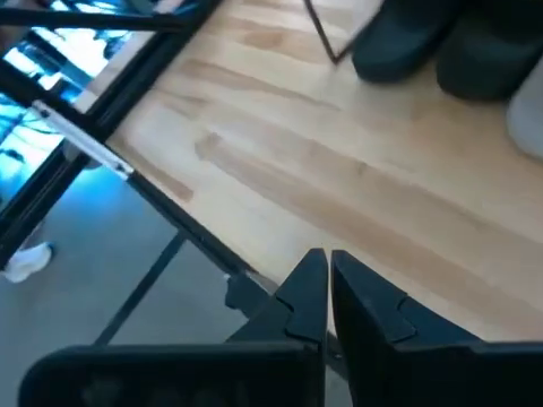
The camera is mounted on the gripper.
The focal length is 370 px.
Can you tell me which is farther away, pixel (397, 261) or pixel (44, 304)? pixel (44, 304)
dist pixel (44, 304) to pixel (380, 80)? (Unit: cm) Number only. 201.4
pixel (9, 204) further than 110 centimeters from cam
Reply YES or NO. NO
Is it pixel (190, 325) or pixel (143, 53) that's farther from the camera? pixel (190, 325)
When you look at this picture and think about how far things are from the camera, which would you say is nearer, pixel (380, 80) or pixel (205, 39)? pixel (380, 80)
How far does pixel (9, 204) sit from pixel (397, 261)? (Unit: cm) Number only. 58.5
